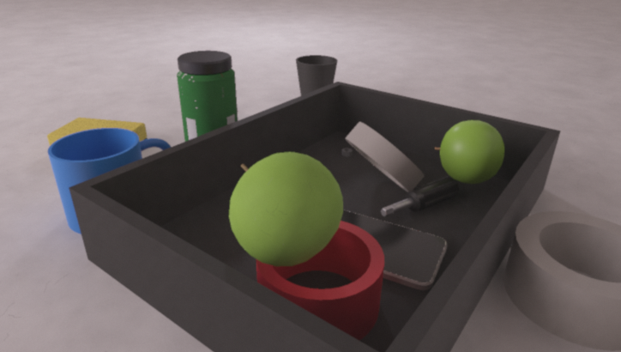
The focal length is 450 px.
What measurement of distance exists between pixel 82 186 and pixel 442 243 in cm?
32.0

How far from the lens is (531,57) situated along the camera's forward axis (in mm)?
1124

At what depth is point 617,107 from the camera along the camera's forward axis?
0.796 meters

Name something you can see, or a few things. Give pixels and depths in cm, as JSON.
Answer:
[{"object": "jar", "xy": [206, 92], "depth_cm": 50.0}, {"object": "cup", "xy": [315, 72], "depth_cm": 73.7}]

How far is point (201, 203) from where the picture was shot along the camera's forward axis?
484 mm

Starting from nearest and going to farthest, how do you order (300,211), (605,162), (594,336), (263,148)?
(300,211)
(594,336)
(263,148)
(605,162)

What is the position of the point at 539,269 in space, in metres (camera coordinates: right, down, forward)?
(0.170, 0.069, 0.332)

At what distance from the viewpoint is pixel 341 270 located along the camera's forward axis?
38.5cm

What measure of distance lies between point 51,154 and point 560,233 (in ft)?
1.520

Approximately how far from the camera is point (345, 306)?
0.301 metres

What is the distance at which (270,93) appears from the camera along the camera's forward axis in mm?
840

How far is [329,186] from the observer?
297 mm

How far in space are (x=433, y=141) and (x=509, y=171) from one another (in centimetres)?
10.0

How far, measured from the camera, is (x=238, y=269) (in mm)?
393

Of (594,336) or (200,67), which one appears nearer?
(594,336)

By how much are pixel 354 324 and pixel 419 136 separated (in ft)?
1.114

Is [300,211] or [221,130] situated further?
[221,130]

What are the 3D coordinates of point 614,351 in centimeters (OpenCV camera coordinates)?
(22.0, 12.7, 32.4)
